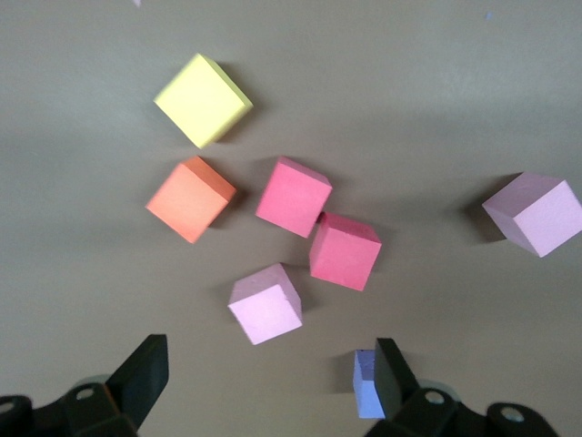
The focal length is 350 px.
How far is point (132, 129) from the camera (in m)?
0.40
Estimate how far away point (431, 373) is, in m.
0.50
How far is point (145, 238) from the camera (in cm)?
43.5
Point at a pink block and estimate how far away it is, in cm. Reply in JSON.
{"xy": [265, 303], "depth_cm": 39.5}
